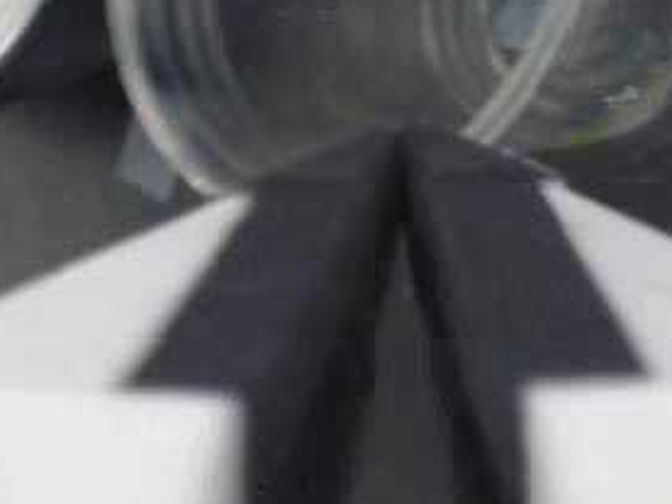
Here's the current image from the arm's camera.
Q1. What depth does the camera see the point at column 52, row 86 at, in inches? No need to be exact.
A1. 14in.

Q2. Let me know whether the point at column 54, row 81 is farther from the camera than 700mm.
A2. No.

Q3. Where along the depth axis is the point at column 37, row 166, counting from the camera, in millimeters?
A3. 372mm.

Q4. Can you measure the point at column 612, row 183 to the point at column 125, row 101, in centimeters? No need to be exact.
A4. 13cm.

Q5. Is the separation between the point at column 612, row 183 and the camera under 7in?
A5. No.

